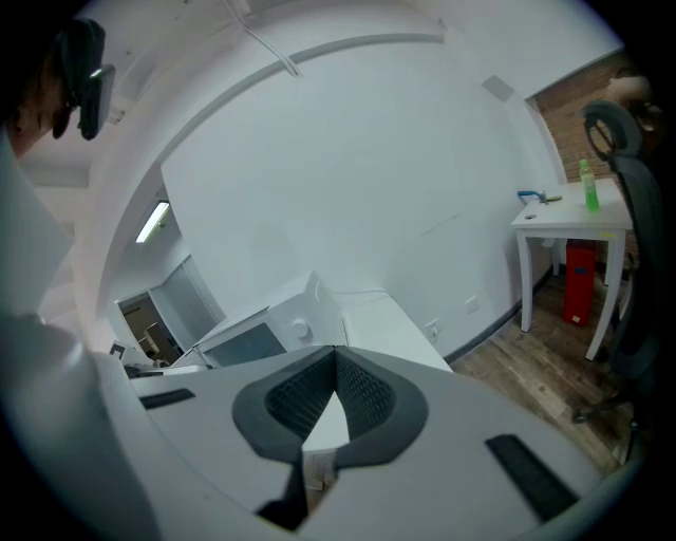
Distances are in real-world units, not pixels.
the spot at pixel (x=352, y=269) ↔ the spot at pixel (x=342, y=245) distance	12 cm
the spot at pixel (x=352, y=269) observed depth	76 cm
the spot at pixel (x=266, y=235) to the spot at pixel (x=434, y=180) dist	88 cm
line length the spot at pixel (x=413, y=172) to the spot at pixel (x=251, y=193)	79 cm
